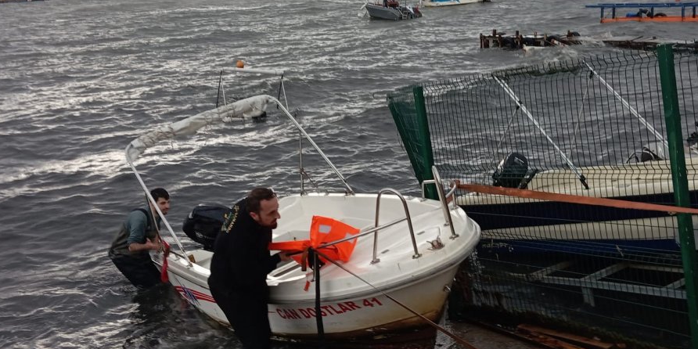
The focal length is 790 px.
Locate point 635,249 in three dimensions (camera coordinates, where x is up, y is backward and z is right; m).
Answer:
(-0.67, -6.99, 2.58)

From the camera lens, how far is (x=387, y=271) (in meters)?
5.99

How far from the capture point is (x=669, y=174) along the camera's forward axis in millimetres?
7124

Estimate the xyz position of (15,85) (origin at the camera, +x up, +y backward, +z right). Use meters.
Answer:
(3.79, -34.23, -14.24)

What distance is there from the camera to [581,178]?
24.9 feet

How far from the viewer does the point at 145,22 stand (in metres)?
73.0

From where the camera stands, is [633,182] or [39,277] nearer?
[633,182]

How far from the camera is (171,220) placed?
13981mm

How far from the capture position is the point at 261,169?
17362 millimetres

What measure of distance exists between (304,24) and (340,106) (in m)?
36.9

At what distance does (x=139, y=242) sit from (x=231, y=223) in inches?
148

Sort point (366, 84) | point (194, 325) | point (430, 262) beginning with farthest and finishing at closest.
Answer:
point (366, 84), point (194, 325), point (430, 262)

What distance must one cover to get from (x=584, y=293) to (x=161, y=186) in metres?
11.5

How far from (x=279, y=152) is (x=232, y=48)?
27908 millimetres

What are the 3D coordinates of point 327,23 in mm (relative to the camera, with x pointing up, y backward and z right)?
(11523, -60065, -1620)

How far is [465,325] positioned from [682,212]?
2.62 m

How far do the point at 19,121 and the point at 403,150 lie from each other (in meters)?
14.1

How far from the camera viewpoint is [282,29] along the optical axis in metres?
56.2

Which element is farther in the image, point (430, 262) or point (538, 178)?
point (538, 178)

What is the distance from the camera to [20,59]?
45.5m

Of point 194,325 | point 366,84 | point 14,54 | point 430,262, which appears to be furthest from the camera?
point 14,54

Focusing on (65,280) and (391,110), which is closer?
(391,110)

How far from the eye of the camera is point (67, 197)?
16.5 metres
